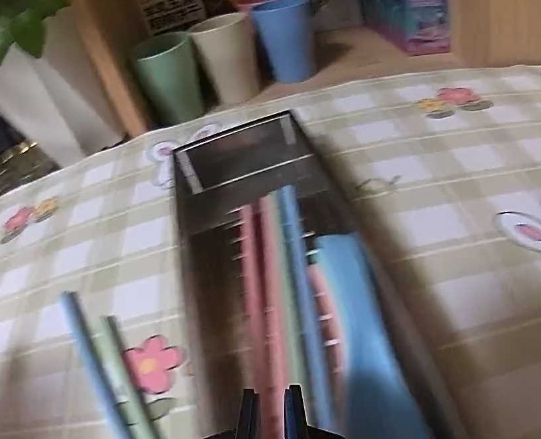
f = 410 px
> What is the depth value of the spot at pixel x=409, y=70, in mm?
I'd estimate 482mm.
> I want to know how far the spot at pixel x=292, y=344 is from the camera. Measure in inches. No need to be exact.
That's 8in.
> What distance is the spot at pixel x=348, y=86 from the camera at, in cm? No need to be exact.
Close to 42cm.
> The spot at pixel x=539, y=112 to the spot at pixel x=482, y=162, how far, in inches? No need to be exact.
It's about 5in.
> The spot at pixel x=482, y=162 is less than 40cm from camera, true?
yes
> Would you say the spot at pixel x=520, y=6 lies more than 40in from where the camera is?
no
